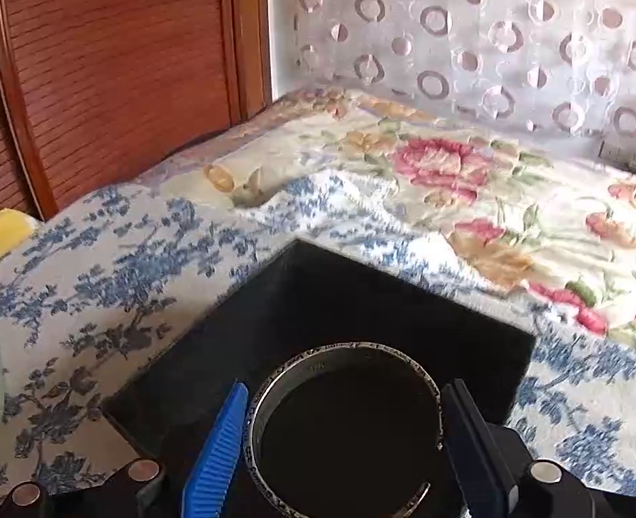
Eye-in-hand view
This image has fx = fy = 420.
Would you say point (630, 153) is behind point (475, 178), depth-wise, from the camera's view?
Yes

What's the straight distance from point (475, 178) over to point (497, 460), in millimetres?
994

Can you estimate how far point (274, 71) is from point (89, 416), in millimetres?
2309

